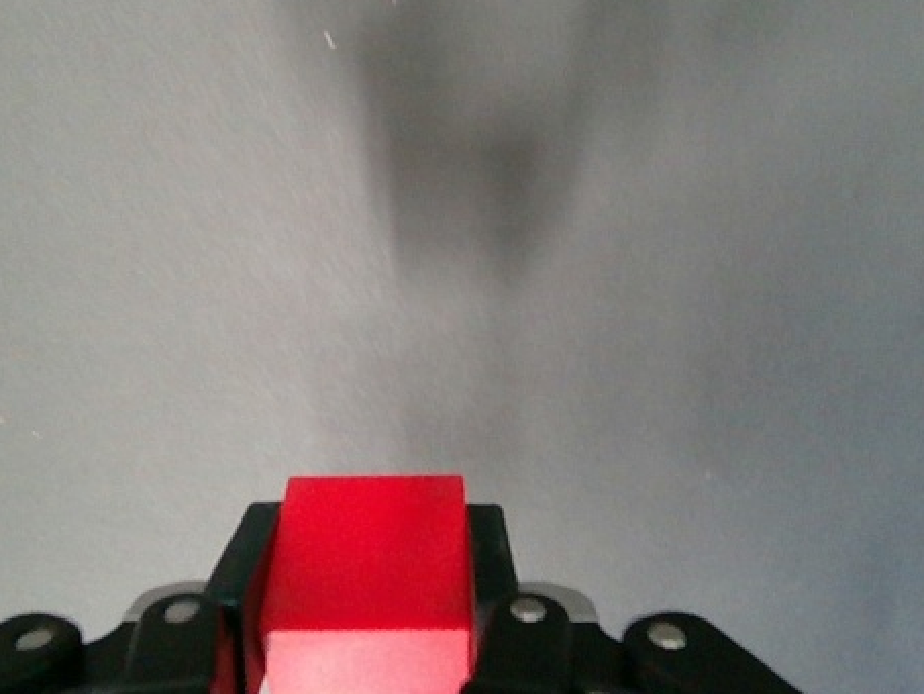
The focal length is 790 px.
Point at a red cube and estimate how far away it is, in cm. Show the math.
Pixel: (370, 617)
Opposite edges: (264, 611), (472, 611)
Apparent size = 472 - 264 = 208 px
Actual size ≈ 3.2 cm
Distance = focal length × actual size / apparent size = 790 × 3.2 / 208 = 12.2 cm
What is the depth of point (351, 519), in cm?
13.8
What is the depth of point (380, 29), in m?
0.18
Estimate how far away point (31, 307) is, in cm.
21.9
